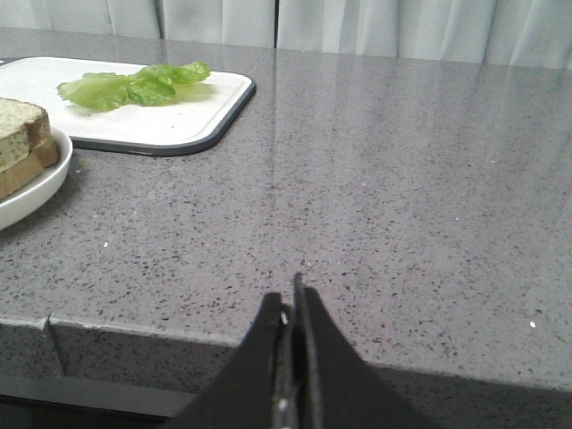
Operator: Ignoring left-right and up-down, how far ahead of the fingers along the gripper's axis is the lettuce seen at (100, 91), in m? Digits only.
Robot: 0.331
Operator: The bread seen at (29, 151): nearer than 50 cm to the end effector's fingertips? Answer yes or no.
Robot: yes
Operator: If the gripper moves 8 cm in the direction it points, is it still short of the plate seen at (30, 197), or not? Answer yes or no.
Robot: yes
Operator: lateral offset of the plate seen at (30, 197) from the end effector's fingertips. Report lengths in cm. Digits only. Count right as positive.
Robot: -14.9
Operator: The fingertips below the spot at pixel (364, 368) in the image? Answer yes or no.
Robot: no
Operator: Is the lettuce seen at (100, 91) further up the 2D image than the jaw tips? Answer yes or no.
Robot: yes
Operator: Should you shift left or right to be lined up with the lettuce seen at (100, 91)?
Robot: left
